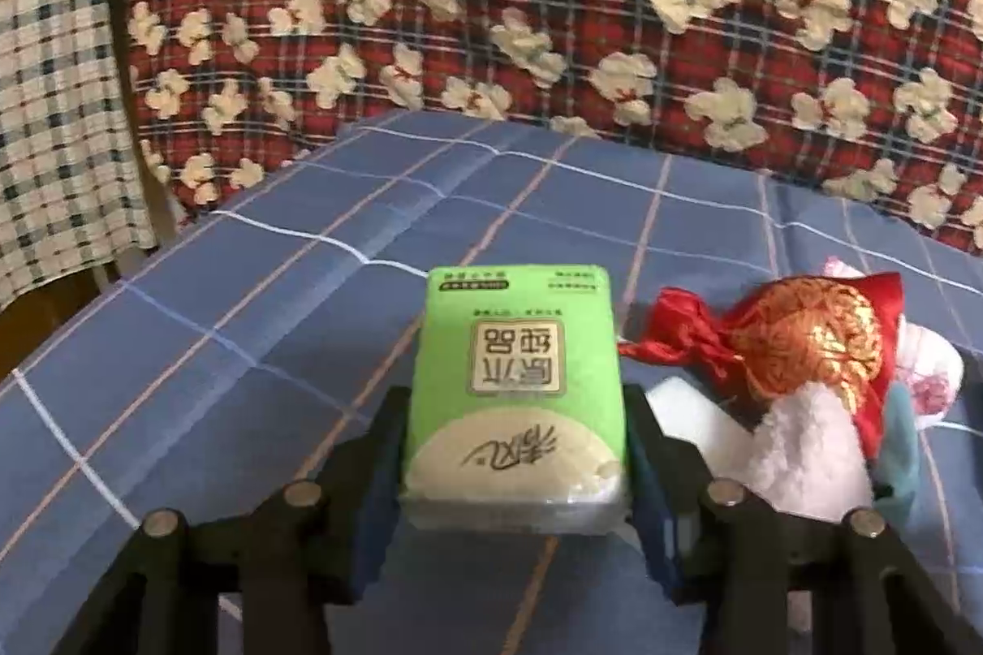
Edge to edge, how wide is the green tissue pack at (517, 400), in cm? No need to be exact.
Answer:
5 centimeters
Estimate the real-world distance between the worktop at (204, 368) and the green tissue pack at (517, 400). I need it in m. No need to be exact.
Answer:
0.17 meters
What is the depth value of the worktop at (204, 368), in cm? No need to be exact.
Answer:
19 centimeters
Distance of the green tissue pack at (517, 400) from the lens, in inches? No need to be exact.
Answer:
4 inches
